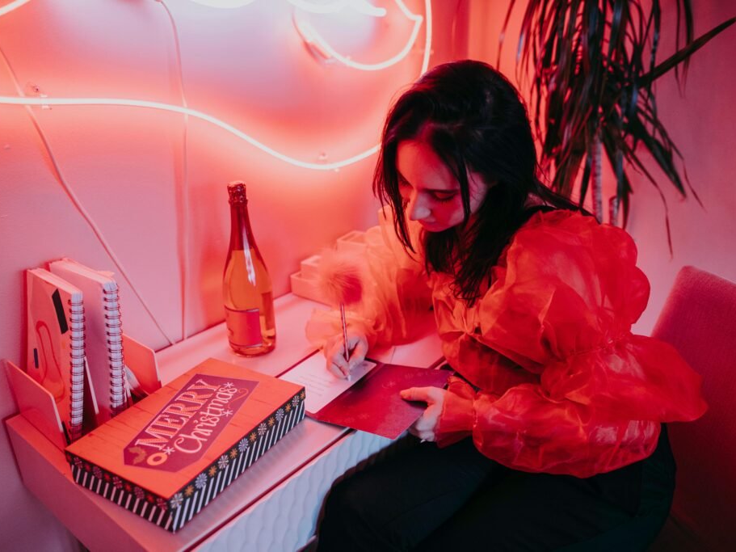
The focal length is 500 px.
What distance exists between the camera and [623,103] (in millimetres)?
1446

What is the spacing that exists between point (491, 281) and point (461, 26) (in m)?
1.19

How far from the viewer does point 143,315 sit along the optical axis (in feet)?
3.56

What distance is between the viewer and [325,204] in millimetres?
1470

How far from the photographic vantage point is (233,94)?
1.15m

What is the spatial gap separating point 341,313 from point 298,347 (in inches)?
5.7

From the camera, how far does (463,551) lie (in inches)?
34.1

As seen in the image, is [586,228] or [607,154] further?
[607,154]

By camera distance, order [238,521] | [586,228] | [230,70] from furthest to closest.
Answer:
1. [230,70]
2. [586,228]
3. [238,521]

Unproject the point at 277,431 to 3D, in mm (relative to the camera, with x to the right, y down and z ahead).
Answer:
(-154, 264, 847)

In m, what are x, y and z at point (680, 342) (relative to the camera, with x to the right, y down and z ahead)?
(0.69, 0.15, 1.11)

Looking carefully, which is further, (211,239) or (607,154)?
(607,154)

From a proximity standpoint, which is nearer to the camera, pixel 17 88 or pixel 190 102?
pixel 17 88

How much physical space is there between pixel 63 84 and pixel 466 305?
86 centimetres

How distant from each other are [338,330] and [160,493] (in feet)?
1.78

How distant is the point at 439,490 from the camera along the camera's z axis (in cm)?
93

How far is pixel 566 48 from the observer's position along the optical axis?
4.52 feet

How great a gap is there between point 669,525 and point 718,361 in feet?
1.34

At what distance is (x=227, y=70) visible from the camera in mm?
1118

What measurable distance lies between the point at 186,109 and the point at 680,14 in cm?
141

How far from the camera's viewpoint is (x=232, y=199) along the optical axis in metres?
1.02

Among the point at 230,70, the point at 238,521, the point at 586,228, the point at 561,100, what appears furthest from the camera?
the point at 561,100

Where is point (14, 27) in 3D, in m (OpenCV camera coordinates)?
(-0.57, -0.40, 0.79)
